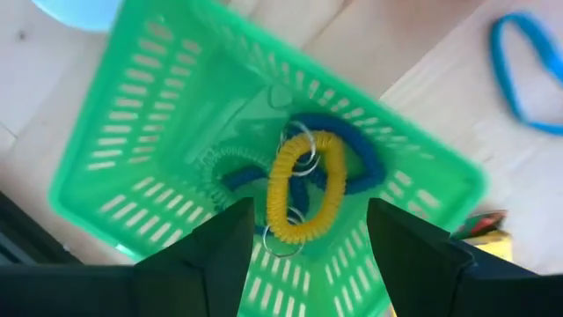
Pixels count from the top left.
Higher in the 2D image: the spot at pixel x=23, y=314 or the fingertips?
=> the fingertips
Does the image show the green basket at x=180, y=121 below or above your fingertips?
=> above
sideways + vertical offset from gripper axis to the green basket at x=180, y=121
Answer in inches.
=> 2.8 in to the left, then 0.8 in up
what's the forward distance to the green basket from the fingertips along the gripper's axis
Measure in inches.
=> ~2.7 in
